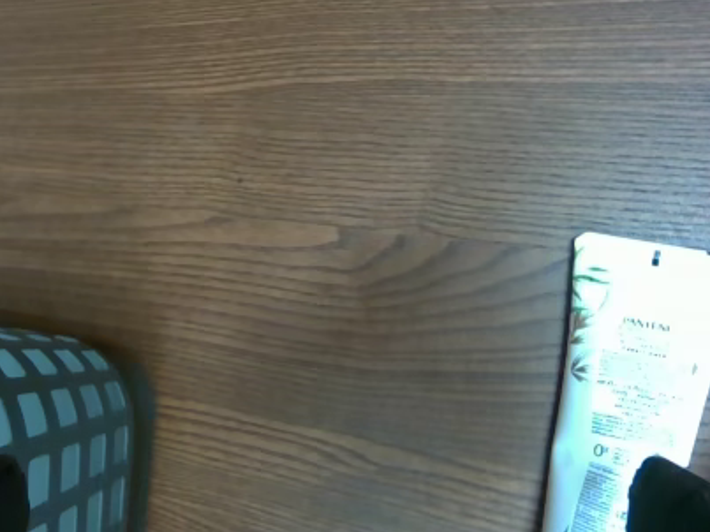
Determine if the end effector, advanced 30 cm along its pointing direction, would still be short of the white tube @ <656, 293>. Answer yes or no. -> No.
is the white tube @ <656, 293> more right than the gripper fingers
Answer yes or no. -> Yes.
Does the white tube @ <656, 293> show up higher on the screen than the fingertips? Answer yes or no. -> Yes.
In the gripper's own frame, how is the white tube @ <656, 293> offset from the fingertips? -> Right 16.5 cm, down 5.3 cm, forward 17.8 cm.
